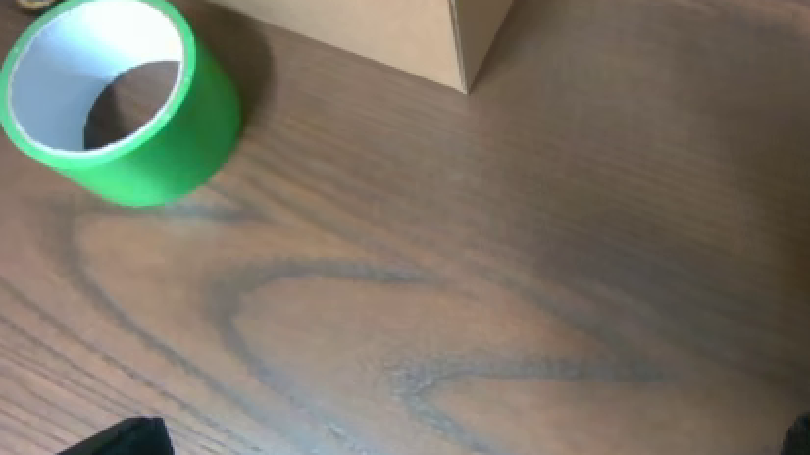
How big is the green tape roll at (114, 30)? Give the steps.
True size ≈ 9.9 cm
Opposite edges: (47, 12), (183, 194)
Apparent size = √((183 - 47)² + (194 - 12)²) = 227 px
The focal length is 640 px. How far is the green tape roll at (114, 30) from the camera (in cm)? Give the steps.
Distance = focal length · true size / apparent size = 640 · 9.9 / 227 = 27.9 cm
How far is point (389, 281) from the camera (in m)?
0.29
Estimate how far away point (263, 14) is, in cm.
32.7
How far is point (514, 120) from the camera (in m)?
0.31
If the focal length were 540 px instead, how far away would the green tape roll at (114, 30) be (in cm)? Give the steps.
Distance = focal length · true size / apparent size = 540 · 9.9 / 227 = 23.6 cm
